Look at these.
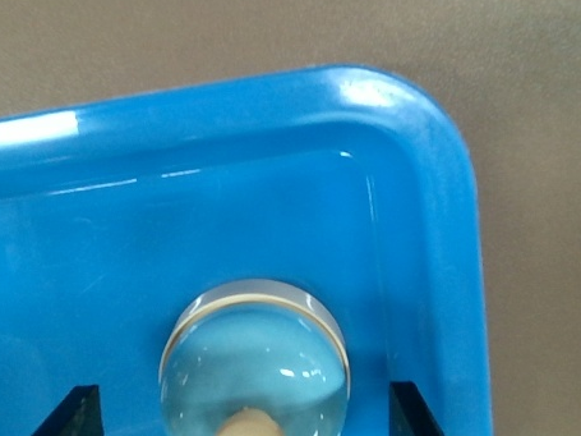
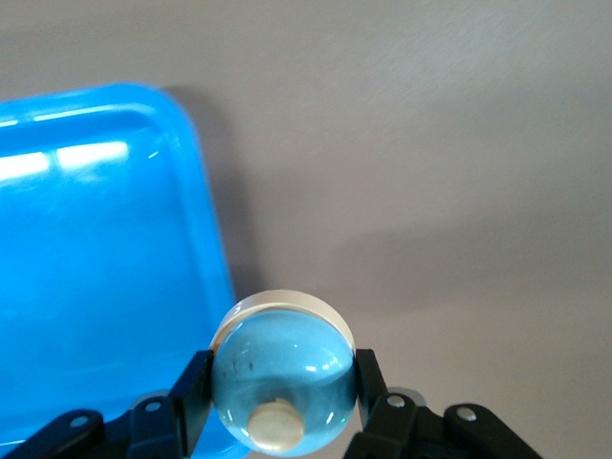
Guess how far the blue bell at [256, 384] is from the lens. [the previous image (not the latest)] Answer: ~139 mm.
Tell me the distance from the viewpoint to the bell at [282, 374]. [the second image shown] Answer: ~128 mm.
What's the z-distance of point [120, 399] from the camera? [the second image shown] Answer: ~281 mm.
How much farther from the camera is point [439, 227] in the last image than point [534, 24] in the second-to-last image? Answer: 102 mm.
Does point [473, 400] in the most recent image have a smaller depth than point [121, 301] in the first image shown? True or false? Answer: False.
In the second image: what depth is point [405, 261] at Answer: ~262 mm.
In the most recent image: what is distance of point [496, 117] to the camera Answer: ~237 mm.
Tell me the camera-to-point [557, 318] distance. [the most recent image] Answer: ~277 mm.
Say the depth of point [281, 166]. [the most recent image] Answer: ~243 mm.
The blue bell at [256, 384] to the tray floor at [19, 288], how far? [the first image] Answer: ~92 mm.
